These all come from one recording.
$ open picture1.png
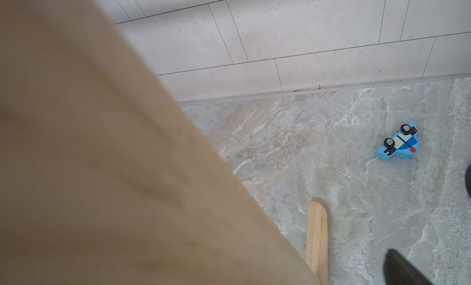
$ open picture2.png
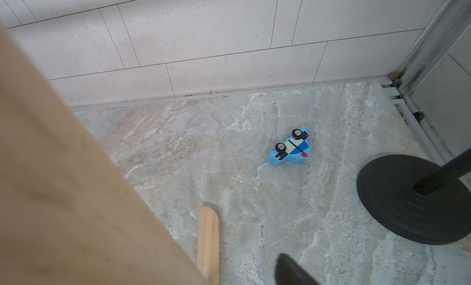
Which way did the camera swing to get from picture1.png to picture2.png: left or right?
right
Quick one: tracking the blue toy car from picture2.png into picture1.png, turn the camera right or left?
right
